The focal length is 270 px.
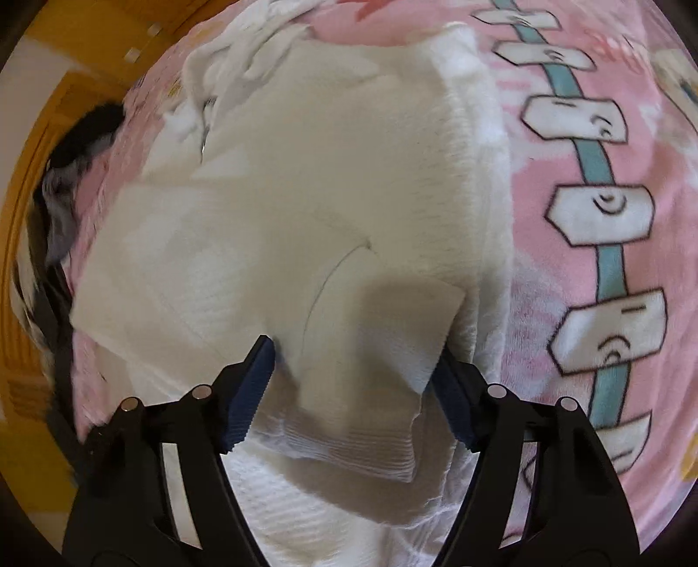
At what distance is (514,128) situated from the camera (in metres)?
0.127

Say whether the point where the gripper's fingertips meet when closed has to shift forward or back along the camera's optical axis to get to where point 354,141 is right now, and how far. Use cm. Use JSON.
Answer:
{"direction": "forward", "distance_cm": 2.9}

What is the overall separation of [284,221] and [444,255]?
100mm

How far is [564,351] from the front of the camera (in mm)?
101

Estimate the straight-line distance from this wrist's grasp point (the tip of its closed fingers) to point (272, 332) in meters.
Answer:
0.046

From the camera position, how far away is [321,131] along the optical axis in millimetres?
173

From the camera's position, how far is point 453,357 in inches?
3.78

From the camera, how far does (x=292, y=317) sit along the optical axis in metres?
0.140

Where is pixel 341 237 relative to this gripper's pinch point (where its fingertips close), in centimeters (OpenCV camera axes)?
(-0.6, -5.7, 1.7)

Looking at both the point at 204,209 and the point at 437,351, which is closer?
the point at 437,351

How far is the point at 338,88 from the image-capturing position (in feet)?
0.572

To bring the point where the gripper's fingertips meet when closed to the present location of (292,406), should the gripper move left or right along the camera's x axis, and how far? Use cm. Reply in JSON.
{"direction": "left", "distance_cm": 2.9}

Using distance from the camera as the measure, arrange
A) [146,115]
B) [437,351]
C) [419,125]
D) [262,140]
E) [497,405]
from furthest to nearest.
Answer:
[146,115], [262,140], [419,125], [437,351], [497,405]

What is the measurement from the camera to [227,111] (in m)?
0.237

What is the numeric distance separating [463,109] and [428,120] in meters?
0.024

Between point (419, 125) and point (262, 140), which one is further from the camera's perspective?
point (262, 140)

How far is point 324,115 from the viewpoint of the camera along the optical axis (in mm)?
174

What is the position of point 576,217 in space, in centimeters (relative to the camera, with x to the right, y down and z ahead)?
(12.3, -3.2, 10.8)

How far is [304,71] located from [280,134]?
7.7 centimetres

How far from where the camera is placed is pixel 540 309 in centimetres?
11.1

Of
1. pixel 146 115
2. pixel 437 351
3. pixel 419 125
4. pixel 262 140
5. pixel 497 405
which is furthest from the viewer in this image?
pixel 146 115

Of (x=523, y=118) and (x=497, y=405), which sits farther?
(x=523, y=118)

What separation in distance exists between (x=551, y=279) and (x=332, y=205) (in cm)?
12.9

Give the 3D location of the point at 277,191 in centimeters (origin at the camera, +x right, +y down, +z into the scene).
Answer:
(-5.0, -5.8, 17.7)

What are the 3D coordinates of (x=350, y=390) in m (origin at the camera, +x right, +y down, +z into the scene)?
(0.000, 0.050, 0.111)

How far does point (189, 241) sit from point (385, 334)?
181 millimetres

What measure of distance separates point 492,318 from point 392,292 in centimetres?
5.1
